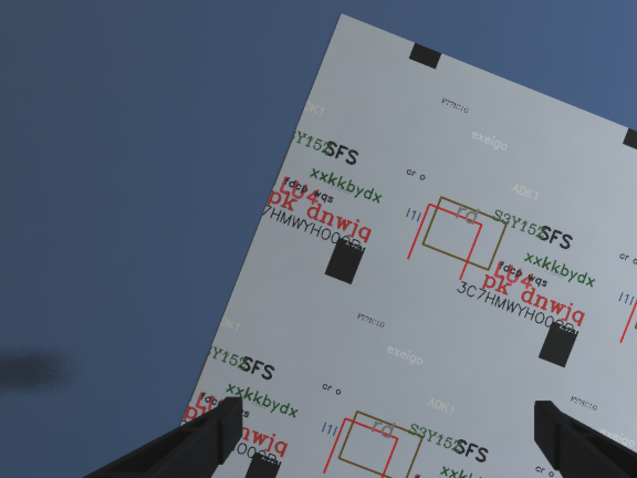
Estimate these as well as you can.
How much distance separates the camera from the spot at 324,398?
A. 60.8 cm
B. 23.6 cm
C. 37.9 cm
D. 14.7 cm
B. 23.6 cm
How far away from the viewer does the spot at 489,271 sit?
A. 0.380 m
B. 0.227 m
B. 0.227 m
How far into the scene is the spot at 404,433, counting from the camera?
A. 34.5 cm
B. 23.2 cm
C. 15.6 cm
B. 23.2 cm
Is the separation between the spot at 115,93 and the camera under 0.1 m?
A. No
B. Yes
A. No
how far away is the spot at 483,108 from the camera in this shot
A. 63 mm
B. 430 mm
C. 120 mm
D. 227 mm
D. 227 mm
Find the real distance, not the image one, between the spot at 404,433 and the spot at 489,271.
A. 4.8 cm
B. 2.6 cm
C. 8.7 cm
C. 8.7 cm
